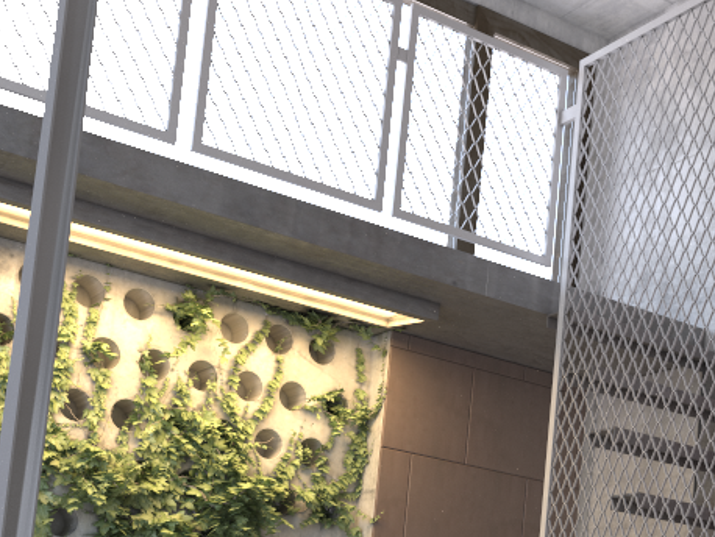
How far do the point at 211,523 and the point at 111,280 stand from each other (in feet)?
3.79

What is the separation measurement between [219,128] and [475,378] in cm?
169

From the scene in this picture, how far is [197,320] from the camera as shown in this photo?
6.32 metres

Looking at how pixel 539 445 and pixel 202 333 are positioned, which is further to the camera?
pixel 539 445

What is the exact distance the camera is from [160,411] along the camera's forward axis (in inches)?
248

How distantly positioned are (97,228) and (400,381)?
176 centimetres

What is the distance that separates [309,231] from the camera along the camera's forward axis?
18.9 ft

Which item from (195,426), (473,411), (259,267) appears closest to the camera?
(259,267)

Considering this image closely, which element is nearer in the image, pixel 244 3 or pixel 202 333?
pixel 202 333

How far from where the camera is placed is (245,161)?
569 centimetres

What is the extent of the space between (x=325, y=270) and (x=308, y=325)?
0.66m

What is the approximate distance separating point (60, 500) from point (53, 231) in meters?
3.44

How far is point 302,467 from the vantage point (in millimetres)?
6608

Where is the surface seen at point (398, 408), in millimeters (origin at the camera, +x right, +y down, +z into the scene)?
(193, 665, 6730)

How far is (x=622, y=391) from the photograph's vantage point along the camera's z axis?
6.14 metres

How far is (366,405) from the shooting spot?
22.5 feet

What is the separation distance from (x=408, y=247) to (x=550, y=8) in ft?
8.20

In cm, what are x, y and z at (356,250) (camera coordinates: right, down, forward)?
(0, -7, 585)

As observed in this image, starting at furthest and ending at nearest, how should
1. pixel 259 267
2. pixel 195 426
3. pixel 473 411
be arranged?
pixel 473 411, pixel 195 426, pixel 259 267

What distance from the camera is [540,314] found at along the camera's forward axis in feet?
20.6

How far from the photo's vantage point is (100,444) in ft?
20.2

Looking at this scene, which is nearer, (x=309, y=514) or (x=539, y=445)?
(x=309, y=514)

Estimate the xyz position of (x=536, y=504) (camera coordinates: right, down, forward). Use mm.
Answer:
(912, 1195, 7005)
